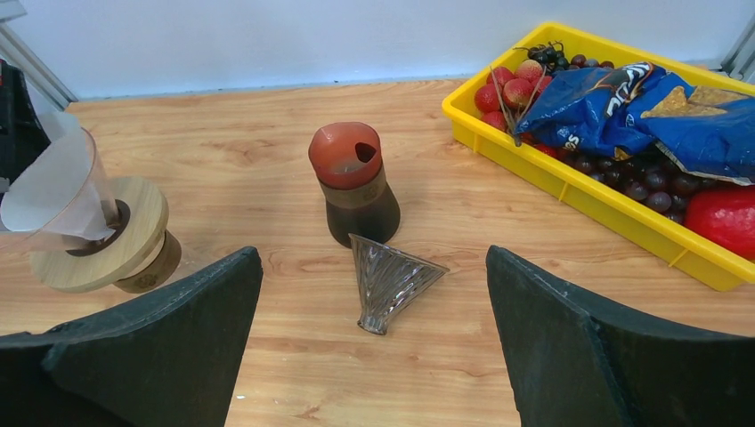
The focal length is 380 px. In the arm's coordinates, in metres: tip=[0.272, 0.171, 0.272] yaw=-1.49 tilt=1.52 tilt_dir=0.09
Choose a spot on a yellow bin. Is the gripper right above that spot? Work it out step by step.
Yellow bin: at (690, 253)
Going straight down, the gripper lands at: (411, 396)
Gap right in the picture ≈ 0.275 m
Gap up in the picture ≈ 0.109 m
Picture right, in the arm's axes = (cos(yaw), sin(yaw)) = (cos(-1.49), sin(-1.49)) = (0.081, -0.997)
Picture up, in the arm's axes = (-sin(yaw), cos(yaw)) = (0.997, 0.081)
Move = gap right × picture right + gap up × picture up = 0.275 × (0.081, -0.997) + 0.109 × (0.997, 0.081) = (0.131, -0.265) m
Target = tip + move = (0.272, 0.171) + (0.131, -0.265) = (0.403, -0.094) m
Length of the move = √(0.131² + (-0.265)²) = 0.296 m
Lined up (within 0.02 m)? 0.296 ≥ 0.02, so no
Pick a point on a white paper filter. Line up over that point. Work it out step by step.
White paper filter: at (45, 187)
Going straight down, the gripper lands at: (411, 396)
Gap right in the picture ≈ -0.237 m
Gap up in the picture ≈ 0.098 m
Picture right, in the arm's axes = (cos(yaw), sin(yaw)) = (cos(-1.49), sin(-1.49)) = (0.081, -0.997)
Picture up, in the arm's axes = (-sin(yaw), cos(yaw)) = (0.997, 0.081)
Move = gap right × picture right + gap up × picture up = -0.237 × (0.081, -0.997) + 0.098 × (0.997, 0.081) = (0.079, 0.244) m
Target = tip + move = (0.272, 0.171) + (0.079, 0.244) = (0.351, 0.415) m
Length of the move = √(0.079² + 0.244²) = 0.256 m
Lined up to begin with (within 0.02 m)? 0.256 ≥ 0.02, so no
